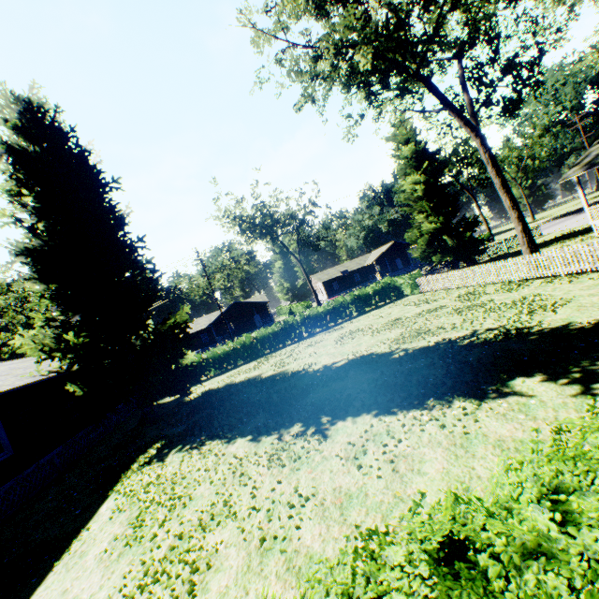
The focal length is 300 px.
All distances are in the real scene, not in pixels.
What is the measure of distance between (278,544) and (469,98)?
884 inches

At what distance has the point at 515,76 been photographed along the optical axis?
1576cm

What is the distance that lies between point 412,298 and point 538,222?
1906 inches

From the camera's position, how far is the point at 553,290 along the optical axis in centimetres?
1267

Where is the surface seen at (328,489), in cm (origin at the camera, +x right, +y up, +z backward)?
(56, -375, -589)

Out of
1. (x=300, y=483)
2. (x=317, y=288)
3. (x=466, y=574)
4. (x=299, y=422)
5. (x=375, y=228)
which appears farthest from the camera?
(x=375, y=228)

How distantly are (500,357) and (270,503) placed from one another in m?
7.19

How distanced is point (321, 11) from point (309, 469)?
1986 centimetres

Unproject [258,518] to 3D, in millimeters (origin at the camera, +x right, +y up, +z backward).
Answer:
(-798, -4281, -5867)

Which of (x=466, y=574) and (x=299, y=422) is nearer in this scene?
(x=466, y=574)

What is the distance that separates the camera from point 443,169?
1107 inches

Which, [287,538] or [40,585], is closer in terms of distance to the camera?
[287,538]

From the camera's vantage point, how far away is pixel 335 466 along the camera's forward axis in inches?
257

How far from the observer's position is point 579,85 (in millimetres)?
69500

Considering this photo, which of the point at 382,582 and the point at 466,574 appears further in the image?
the point at 382,582

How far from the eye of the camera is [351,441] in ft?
23.9

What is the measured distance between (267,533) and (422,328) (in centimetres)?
1194

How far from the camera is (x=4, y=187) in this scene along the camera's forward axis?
15797mm

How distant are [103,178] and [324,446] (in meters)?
19.8

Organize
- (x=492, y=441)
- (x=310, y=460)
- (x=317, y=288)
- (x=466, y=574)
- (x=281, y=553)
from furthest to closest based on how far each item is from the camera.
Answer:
(x=317, y=288) → (x=310, y=460) → (x=492, y=441) → (x=281, y=553) → (x=466, y=574)

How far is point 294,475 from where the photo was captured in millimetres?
6785

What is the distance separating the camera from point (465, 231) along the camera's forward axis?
93.2 feet

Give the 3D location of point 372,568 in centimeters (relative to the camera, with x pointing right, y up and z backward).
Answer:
(54, -196, -218)
